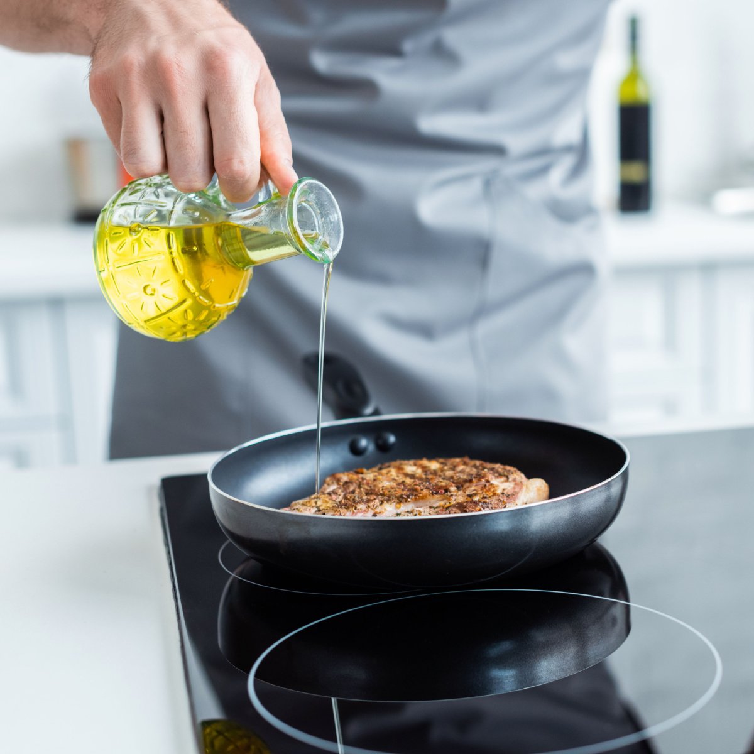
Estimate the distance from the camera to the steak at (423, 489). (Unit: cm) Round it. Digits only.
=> 93
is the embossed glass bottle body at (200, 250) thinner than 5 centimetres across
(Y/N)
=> N
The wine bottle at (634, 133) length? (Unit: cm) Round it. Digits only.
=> 30
